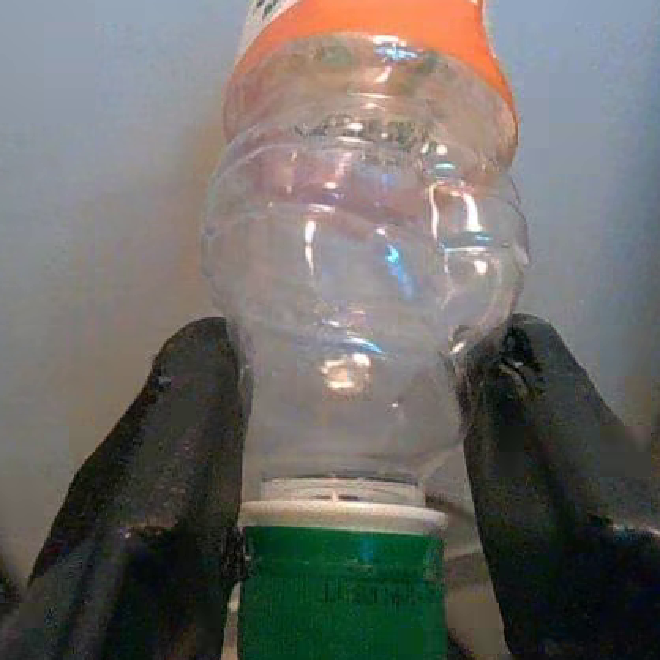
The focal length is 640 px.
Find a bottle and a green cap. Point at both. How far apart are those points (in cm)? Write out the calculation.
Bottle: pixel (365, 243), depth: about 8.6 cm
Green cap: pixel (340, 603), depth: about 7.6 cm
Difference in the image plane: about 4.4 cm
Depth difference = 8.6 - 7.6 = 1.0 cm
Distance = sqrt(difference in the image plane^2 + depth difference^2) = sqrt(4.4^2 + 1.0^2) = 4.5 cm
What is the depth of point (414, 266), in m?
0.086
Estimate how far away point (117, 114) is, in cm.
41.5
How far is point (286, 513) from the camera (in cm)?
8.0
